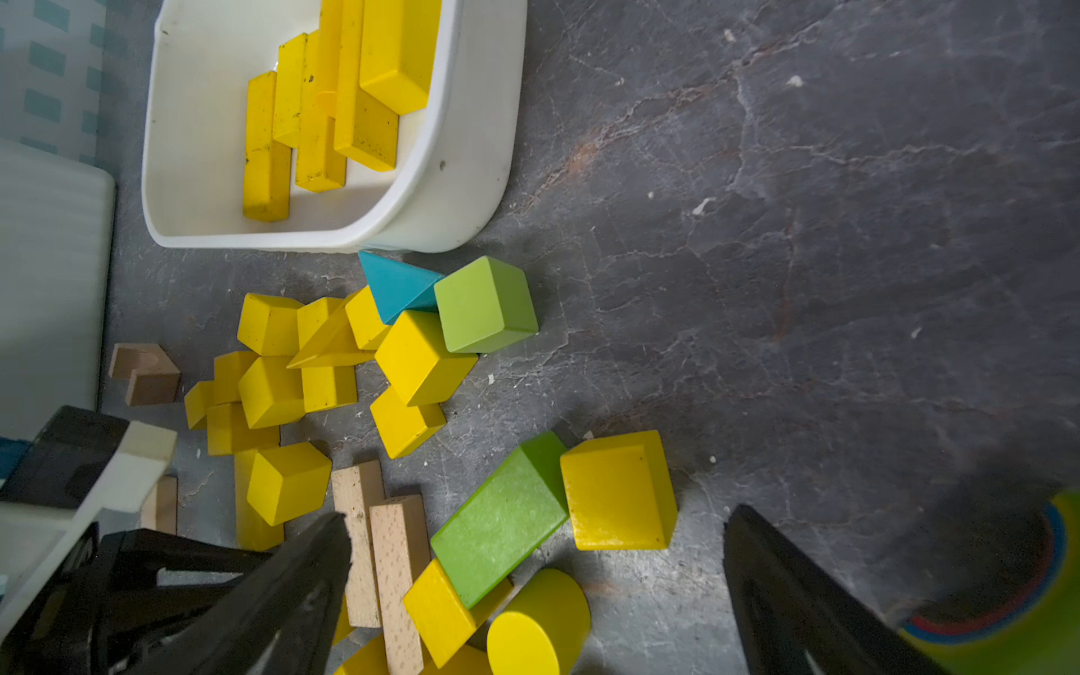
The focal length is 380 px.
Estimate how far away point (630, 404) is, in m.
0.151
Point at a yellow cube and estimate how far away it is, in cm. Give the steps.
Position in the image: (425, 371)
Edge pixels: (390, 328), (453, 392)
Size in the image = √((453 − 390)² + (392 − 328)²) = 90 px
Real size ≈ 4.1 cm
Depth = focal length × real size ÷ size in the image = 380 × 4.1 ÷ 90 = 17.3 cm
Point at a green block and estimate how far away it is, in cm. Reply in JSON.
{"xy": [515, 509], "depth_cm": 14.0}
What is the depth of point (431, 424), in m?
0.185
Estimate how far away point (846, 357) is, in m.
0.120
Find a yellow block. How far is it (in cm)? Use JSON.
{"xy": [290, 472], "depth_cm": 21.5}
